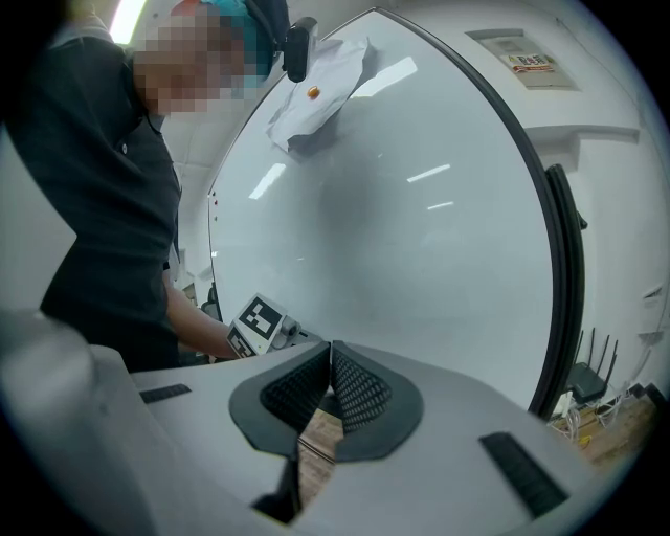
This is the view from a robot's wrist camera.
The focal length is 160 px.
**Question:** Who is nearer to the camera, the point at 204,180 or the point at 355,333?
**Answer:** The point at 355,333

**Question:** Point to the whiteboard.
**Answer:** 398,210

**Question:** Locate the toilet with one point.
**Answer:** No toilet in this image

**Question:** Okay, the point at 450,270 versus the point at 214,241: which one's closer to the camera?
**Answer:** The point at 450,270

